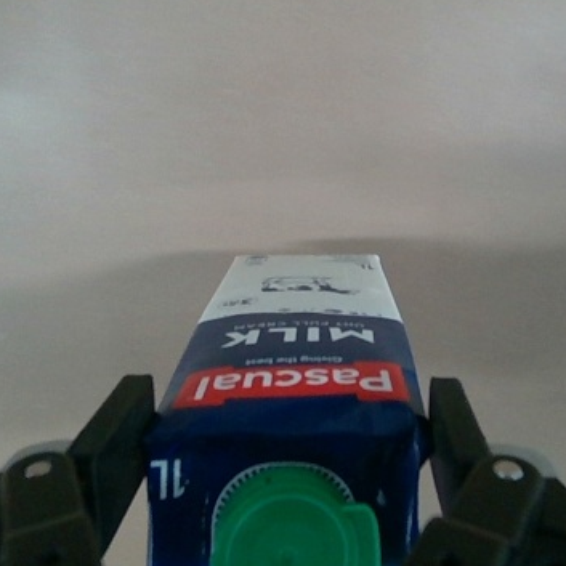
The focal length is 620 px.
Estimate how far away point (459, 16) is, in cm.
39.8
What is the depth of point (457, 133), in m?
0.405
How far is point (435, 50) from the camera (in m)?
0.399
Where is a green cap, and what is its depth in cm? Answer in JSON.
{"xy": [291, 533], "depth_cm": 12.7}
